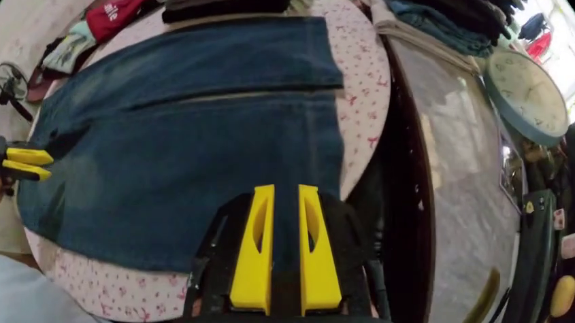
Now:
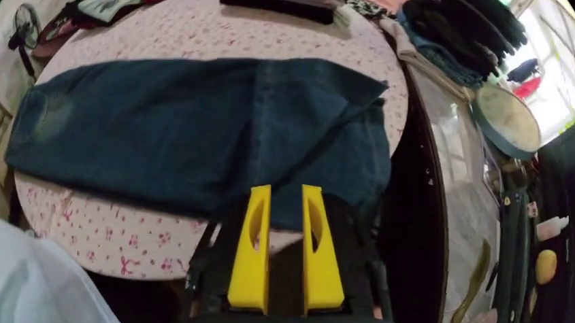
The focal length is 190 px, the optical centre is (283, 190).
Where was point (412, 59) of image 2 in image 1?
[394, 30]
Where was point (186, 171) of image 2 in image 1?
[127, 237]
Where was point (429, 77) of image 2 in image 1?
[420, 49]
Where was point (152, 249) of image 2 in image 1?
[120, 302]
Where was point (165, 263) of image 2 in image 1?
[129, 313]
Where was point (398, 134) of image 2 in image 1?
[369, 147]
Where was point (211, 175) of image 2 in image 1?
[145, 241]
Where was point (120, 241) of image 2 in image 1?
[100, 294]
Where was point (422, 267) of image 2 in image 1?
[404, 308]
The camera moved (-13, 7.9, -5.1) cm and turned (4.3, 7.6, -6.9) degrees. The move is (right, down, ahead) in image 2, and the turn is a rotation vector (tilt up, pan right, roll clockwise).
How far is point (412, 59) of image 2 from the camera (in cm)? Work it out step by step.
Same point in image 1: (394, 30)
Lens distortion: too large to triangulate
Depth by eye ≈ 39.4 cm
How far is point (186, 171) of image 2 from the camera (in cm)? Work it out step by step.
Same point in image 1: (127, 237)
Lens distortion: too large to triangulate
Depth by eye ≈ 22.9 cm
